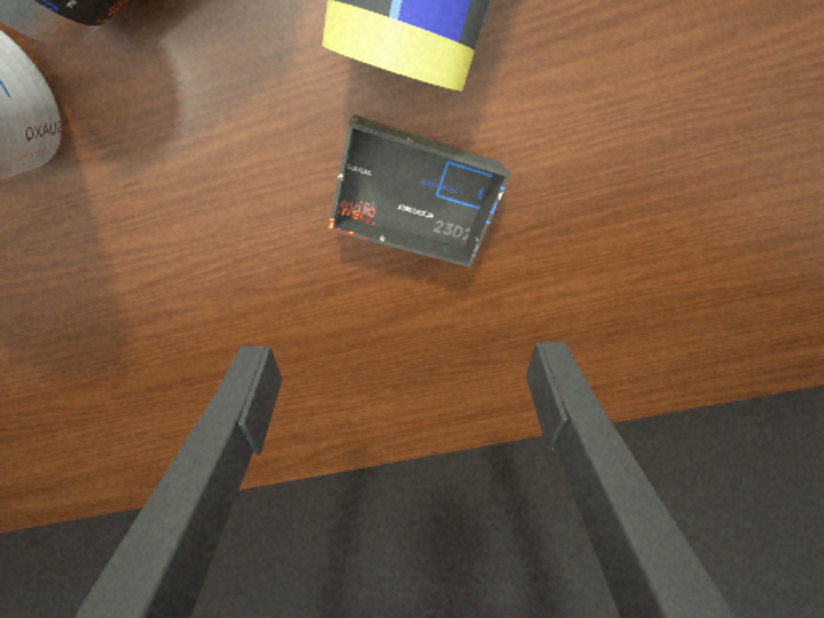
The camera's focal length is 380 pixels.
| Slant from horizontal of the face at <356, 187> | 0° |
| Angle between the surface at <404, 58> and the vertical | 85° |
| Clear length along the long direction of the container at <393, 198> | 8.1cm |
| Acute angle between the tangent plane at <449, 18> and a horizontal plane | 30° |
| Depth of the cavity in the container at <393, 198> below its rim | 2.2cm |
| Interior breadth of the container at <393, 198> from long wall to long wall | 5.3cm |
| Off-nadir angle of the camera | 34° |
